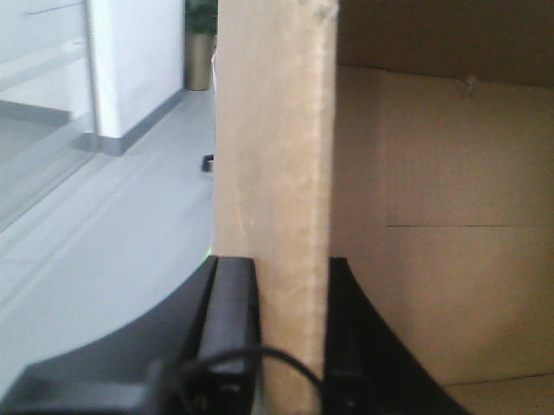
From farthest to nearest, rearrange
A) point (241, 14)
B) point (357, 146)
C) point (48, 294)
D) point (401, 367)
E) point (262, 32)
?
point (48, 294)
point (357, 146)
point (241, 14)
point (262, 32)
point (401, 367)

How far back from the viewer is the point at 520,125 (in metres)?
0.380

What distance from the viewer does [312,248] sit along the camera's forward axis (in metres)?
0.078

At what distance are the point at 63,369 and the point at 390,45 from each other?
0.292 metres

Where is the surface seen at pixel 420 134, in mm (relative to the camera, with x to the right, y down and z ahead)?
(131, -44, 361)

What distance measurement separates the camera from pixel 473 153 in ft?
1.220

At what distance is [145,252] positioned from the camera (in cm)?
174.6

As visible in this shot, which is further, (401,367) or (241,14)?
(241,14)

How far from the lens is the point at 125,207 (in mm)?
2051

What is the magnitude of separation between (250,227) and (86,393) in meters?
0.074

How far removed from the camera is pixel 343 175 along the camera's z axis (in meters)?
0.347

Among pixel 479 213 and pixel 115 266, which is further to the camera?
pixel 115 266

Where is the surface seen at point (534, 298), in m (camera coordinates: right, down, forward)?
(0.233, 0.096, 0.370)

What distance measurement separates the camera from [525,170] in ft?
1.248

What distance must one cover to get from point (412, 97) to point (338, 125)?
6.9 cm

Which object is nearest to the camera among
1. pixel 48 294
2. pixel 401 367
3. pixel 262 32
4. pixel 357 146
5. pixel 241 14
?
pixel 401 367

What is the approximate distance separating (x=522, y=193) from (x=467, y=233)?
0.064m

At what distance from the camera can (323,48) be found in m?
0.080

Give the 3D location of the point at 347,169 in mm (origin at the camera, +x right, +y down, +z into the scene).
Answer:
(68, -15, 348)

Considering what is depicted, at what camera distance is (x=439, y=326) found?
34.9cm

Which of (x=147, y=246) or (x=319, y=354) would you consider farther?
(x=147, y=246)

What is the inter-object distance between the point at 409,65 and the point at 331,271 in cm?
27.6
